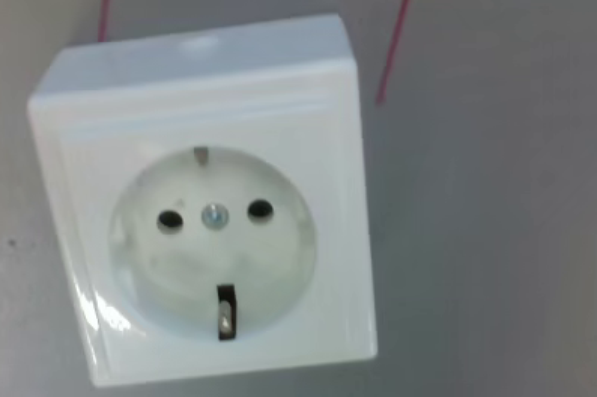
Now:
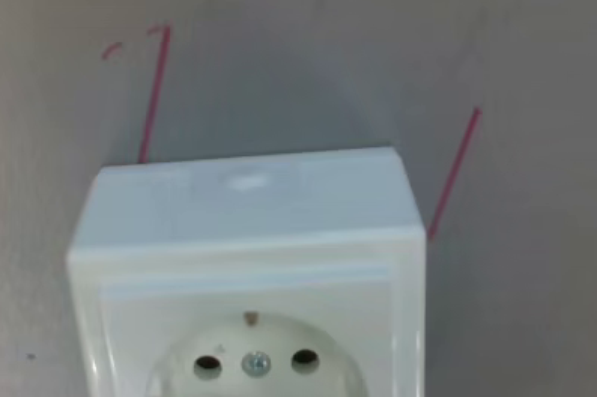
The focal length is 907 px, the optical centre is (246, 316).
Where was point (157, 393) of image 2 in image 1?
[120, 237]
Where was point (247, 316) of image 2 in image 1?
[197, 153]
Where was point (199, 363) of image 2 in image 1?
[162, 219]
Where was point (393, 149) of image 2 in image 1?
[336, 15]
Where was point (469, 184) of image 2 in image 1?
[413, 48]
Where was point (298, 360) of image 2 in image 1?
[254, 212]
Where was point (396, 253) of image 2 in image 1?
[331, 84]
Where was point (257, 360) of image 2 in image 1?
[216, 212]
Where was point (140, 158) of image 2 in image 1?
[100, 37]
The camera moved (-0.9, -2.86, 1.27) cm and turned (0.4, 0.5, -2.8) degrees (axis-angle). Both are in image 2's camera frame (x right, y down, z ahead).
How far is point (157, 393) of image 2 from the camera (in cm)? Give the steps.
Match in image 1: (120, 237)
Lens distortion: small
Corrected for the turn = (120, 237) rotated by (-0.4, -0.5, 2.8) degrees = (116, 237)
Shift in y = 237 − 393 = -156 px
Pixels from centre = 237 − 316 = -79 px
Depth = (focal length × move down − pixels from centre × move ahead) ÷ shift = (907 × (-2.86) − (-79) × 1.27) ÷ (-156) = (-2594.02 − (-100.33)) ÷ (-156) = -2493.69 ÷ (-156) = 16.0 cm
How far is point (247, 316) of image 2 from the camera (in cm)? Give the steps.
Match in image 1: (197, 153)
Lens distortion: small
Corrected for the turn = (197, 153) rotated by (-0.4, -0.5, 2.8) degrees = (197, 157)
Shift in y = 157 − 316 = -159 px
Pixels from centre = 157 − 316 = -159 px
Depth = (focal length × move down − pixels from centre × move ahead) ÷ shift = (907 × (-2.86) − (-159) × 1.27) ÷ (-159) = (-2594.02 − (-201.93)) ÷ (-159) = -2392.09 ÷ (-159) = 15.0 cm
